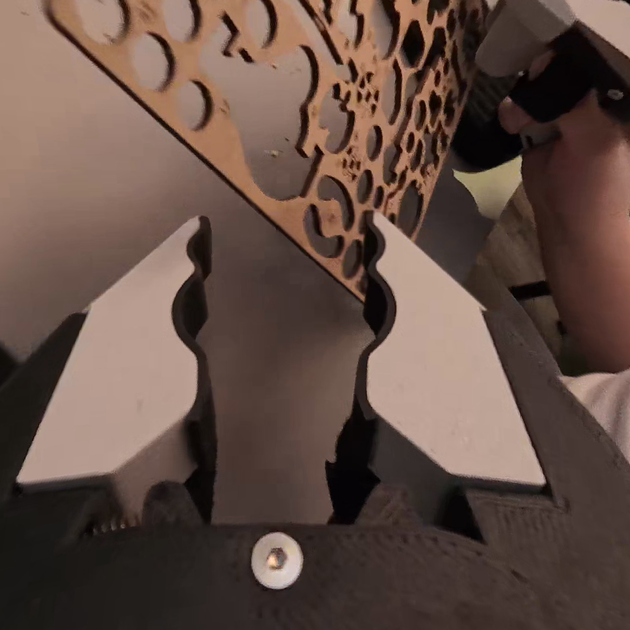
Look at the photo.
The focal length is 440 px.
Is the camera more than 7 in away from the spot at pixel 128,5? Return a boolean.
False
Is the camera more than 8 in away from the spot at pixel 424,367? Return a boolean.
False
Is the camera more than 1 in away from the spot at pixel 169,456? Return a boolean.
True
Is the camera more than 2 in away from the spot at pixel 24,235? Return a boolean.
True
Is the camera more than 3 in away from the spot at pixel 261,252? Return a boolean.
True
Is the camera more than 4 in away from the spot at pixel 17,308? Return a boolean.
True
